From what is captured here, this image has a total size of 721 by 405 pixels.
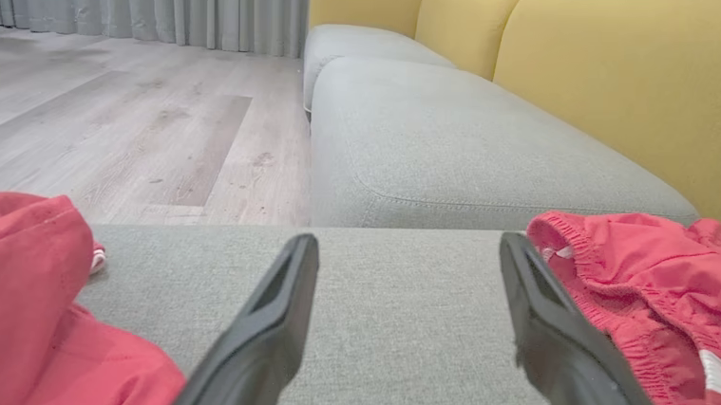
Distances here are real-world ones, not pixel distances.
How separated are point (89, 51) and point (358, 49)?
1862 mm

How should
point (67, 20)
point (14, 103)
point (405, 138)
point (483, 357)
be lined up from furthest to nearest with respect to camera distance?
point (67, 20), point (14, 103), point (405, 138), point (483, 357)

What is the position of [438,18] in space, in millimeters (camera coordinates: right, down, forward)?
(374, -883, 2208)

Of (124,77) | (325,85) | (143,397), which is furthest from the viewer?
(124,77)

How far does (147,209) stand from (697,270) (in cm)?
114.5

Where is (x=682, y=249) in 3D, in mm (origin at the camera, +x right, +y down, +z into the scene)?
(210, 31, 282)

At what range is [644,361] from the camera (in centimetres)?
23.4

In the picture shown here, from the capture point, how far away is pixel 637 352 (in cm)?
23.8

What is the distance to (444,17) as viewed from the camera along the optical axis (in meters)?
2.12

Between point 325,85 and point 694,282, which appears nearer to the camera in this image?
point 694,282

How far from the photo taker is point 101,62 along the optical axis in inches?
101.05

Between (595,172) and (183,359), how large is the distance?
2.093ft

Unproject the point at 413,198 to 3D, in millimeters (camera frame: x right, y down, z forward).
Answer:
(67, -5, 581)

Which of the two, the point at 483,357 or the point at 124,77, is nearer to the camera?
the point at 483,357

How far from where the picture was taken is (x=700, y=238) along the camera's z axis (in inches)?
13.80

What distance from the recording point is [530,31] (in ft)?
4.45

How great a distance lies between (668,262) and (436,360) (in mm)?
160

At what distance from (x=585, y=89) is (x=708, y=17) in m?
0.32

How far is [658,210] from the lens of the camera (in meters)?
0.64

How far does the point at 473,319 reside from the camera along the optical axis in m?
0.28

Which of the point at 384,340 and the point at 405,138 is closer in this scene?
the point at 384,340

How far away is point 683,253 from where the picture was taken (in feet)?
0.91

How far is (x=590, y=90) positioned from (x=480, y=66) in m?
0.67
